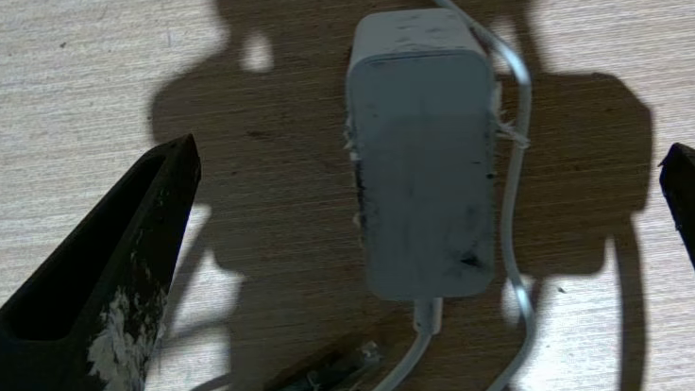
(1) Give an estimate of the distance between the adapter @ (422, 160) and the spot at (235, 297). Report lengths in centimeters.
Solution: 8.9
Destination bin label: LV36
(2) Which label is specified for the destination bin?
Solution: The specified destination bin label is LV36.
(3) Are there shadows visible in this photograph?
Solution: Yes, dark shadows are visible.
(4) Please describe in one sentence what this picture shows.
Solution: The picture shows a scuffed white power adapter with a white cable lying on a wood-grain surface, with dark gripper fingers visible at the left and right edges.
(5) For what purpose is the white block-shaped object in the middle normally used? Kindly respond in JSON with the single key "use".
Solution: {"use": "supplying power from a wall outlet to an electronic device"}
